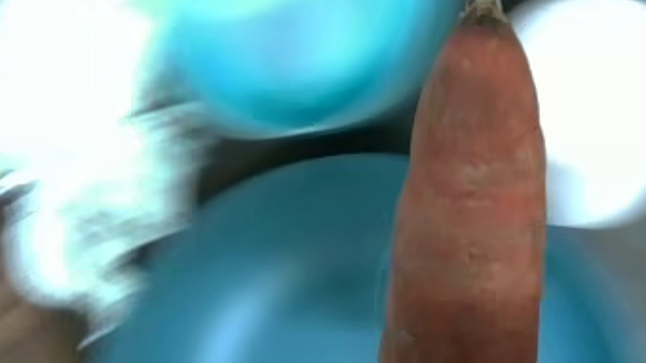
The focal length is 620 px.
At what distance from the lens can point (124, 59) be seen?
28.7cm

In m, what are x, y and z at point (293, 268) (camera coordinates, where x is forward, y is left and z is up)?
(0.272, 0.011, -0.038)

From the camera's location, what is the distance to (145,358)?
0.257 meters

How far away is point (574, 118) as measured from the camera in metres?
0.173

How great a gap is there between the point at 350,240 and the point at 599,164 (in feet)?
0.386

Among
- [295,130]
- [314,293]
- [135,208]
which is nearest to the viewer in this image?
[295,130]

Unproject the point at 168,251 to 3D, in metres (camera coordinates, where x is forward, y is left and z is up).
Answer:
(0.249, 0.057, -0.027)

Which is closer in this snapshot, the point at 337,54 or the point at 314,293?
the point at 337,54

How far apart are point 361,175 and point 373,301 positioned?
61mm

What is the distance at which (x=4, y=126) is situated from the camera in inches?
11.47

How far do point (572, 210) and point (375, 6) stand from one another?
4.37 inches

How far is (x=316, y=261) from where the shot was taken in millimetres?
270

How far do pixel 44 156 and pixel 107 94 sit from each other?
0.040 meters

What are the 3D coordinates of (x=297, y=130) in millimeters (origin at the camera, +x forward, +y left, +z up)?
(240, 9, 19)

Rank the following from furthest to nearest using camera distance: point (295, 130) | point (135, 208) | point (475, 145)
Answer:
1. point (135, 208)
2. point (295, 130)
3. point (475, 145)

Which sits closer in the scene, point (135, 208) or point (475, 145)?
point (475, 145)

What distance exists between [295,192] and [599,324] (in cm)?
12.3

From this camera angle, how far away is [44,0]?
28.4cm

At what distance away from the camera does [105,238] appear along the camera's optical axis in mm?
293

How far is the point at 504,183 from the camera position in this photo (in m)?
0.070

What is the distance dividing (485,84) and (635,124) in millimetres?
120

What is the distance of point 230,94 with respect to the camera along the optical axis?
247 millimetres
